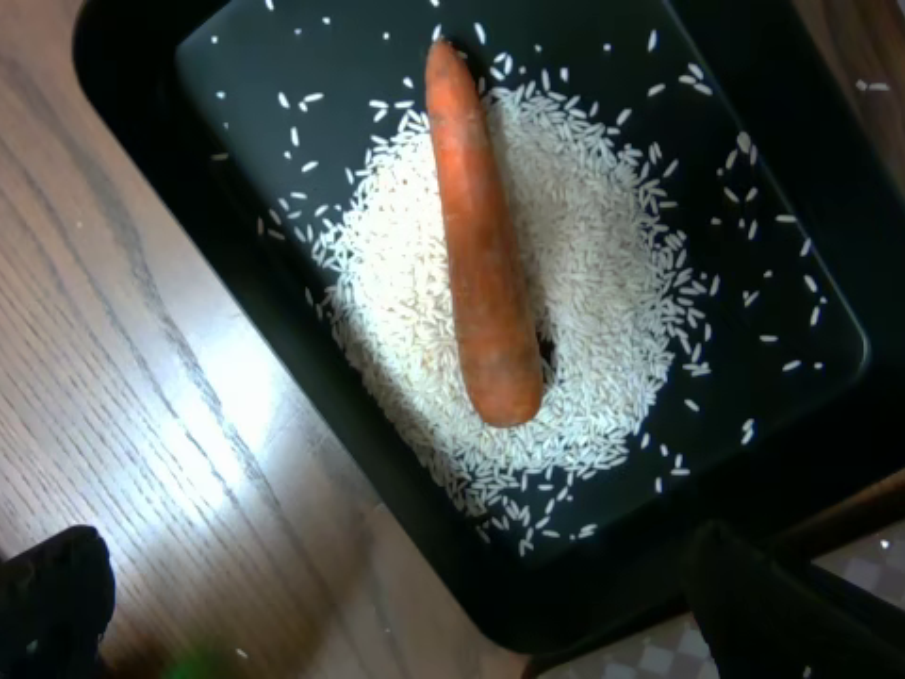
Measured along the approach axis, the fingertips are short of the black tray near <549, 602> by 3.9in.
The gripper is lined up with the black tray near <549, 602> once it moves 2.4in to the right and 4.9in down.
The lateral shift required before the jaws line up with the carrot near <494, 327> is 1.4in to the right.
